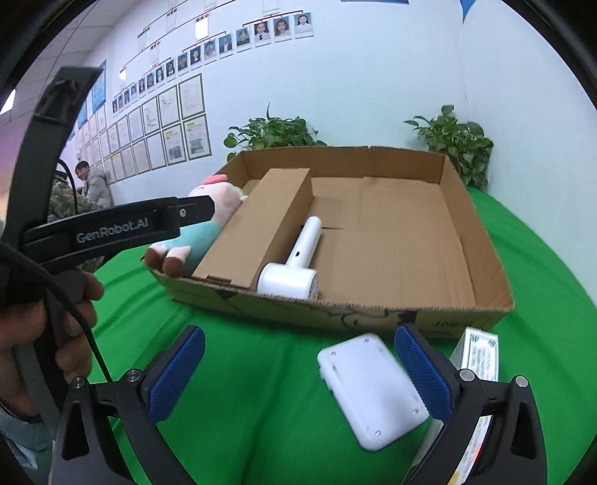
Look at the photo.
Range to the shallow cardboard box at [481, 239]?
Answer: Roughly 230 mm
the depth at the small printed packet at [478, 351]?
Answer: Roughly 133 mm
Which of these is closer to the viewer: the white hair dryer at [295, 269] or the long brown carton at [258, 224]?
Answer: The white hair dryer
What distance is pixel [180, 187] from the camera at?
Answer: Roughly 1625 mm
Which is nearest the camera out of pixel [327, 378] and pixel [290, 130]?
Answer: Pixel [327, 378]
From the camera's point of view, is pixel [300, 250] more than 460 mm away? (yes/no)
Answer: No
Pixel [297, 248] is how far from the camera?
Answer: Roughly 291 mm
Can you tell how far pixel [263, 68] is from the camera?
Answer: Roughly 1005 mm
